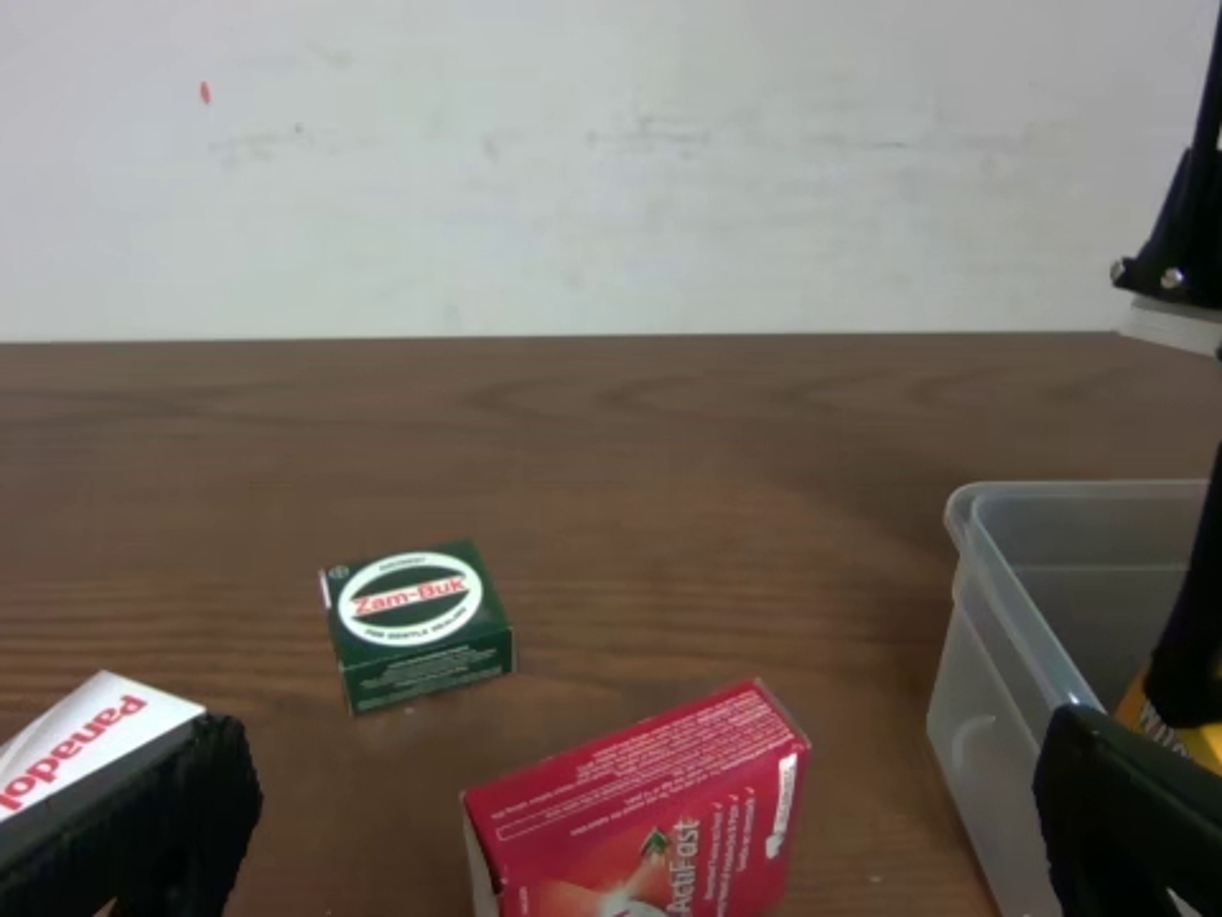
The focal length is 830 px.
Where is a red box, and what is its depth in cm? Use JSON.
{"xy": [635, 829], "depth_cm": 19.5}
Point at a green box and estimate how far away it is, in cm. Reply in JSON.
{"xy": [421, 627], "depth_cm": 31.3}
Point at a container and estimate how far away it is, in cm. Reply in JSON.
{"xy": [1075, 548], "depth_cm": 28.1}
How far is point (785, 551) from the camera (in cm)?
40.2
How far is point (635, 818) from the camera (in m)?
0.196
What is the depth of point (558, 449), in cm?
47.7
